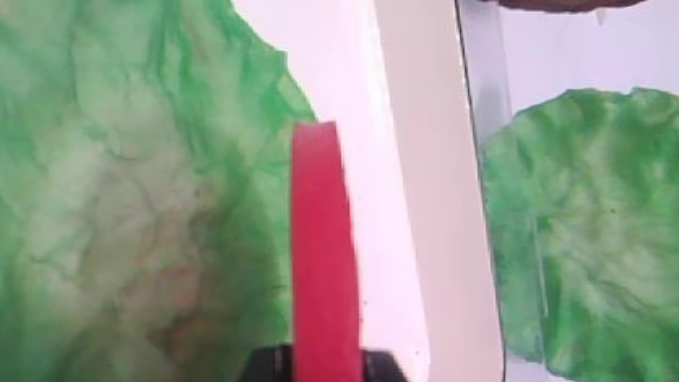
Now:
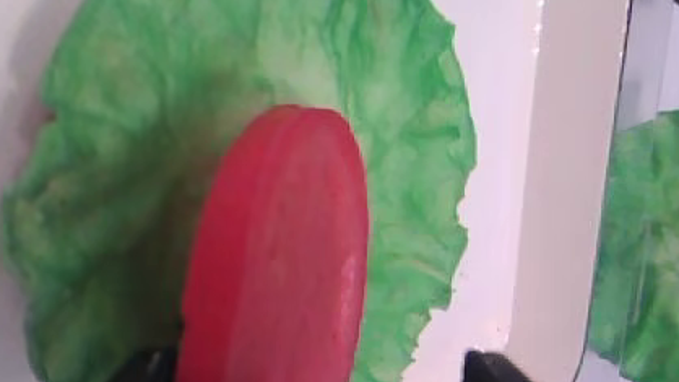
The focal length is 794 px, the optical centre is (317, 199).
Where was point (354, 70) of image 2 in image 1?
[192, 108]
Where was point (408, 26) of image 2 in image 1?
[238, 59]
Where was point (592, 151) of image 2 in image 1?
[460, 157]
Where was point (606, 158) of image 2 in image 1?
[474, 160]
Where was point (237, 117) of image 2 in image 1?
[72, 171]
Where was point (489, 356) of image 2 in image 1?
moved
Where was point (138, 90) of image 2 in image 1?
out of view
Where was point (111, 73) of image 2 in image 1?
out of view
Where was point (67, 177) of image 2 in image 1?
out of view
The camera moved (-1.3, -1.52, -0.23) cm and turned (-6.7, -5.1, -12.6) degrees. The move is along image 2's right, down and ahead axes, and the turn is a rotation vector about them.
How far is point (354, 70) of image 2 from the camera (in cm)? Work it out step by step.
Match in image 1: (192, 108)
Lens distortion: small
Without the rotation = (192, 108) rotated by (6.7, 5.1, 12.6) degrees = (295, -4)
Disparity in y = -4 - 70 = -74 px
Pixels from centre = -4 - 199 = -203 px
Depth = (focal length * move down - pixels from centre * move ahead) / disparity = (794 * (-1.52) - (-203) * (-0.23)) / (-74) = (-1206.88 - 46.69) / (-74) = -1253.57 / (-74) = 16.9 cm
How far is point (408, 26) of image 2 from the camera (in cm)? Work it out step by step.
Match in image 1: (238, 59)
Lens distortion: small
Without the rotation = (238, 59) rotated by (6.7, 5.1, 12.6) degrees = (351, -44)
Disparity in y = -44 - 26 = -70 px
Pixels from centre = -44 - 199 = -243 px
Depth = (focal length * move down - pixels from centre * move ahead) / disparity = (794 * (-1.52) - (-243) * (-0.23)) / (-70) = (-1206.88 - 55.89) / (-70) = -1262.77 / (-70) = 18.0 cm
